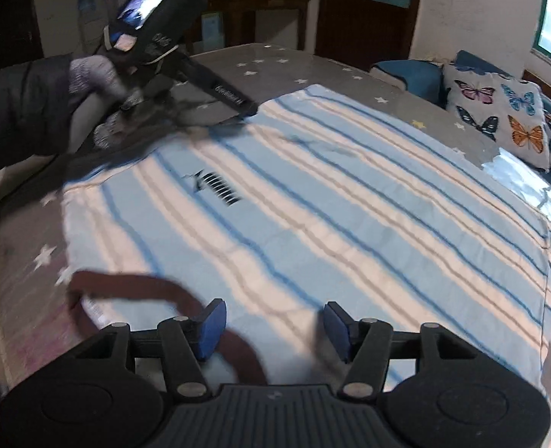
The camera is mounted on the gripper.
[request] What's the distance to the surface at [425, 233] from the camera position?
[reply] About 0.210 metres from the camera.
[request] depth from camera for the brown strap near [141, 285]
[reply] 0.166 metres or so.
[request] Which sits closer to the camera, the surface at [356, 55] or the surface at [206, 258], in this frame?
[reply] the surface at [206, 258]
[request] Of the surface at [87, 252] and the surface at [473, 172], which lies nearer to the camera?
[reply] It looks like the surface at [87, 252] is nearer.
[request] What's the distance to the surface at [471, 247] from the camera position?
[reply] About 0.202 metres from the camera.
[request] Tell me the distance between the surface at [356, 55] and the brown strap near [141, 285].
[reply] Estimated: 2.467 metres.
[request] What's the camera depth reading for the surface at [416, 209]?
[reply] Its depth is about 0.230 metres.
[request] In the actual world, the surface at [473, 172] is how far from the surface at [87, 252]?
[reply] It comes to 0.412 metres.
